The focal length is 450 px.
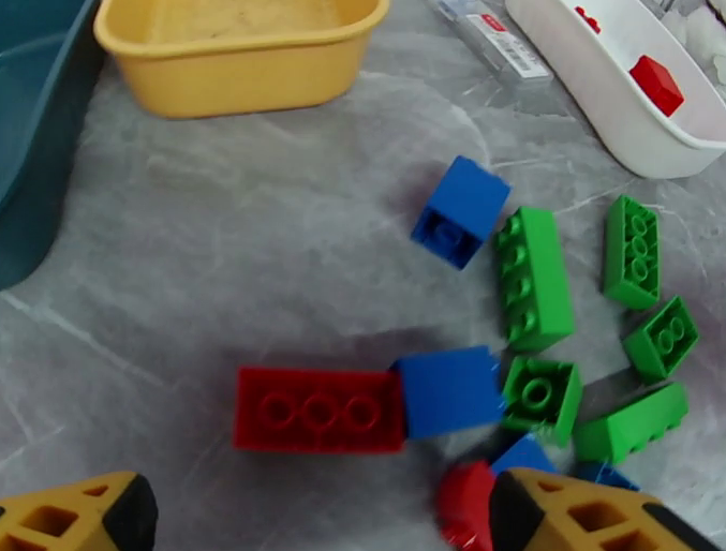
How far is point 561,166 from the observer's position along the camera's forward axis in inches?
10.56

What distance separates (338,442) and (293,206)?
117 mm

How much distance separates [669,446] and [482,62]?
0.955 ft

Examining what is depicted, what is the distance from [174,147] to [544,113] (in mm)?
248

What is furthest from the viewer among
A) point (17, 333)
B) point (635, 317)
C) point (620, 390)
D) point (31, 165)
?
point (635, 317)

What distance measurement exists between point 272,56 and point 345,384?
154 mm

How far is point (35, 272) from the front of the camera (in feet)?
0.60

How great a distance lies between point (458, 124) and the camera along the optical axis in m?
0.27

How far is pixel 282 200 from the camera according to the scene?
223 mm

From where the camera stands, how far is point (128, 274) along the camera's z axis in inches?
7.63

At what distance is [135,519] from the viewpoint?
0.248 ft

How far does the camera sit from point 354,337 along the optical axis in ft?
0.66

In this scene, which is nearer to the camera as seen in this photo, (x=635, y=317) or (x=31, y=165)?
(x=31, y=165)

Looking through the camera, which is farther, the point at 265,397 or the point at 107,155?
the point at 107,155

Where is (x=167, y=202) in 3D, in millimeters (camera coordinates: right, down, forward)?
(-99, -38, 213)

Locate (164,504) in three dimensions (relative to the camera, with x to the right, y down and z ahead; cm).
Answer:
(-8.1, 9.6, 15.6)

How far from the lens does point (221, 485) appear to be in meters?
0.16

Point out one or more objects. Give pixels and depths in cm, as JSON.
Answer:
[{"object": "red oblong brick", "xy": [319, 410], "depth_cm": 16.6}]
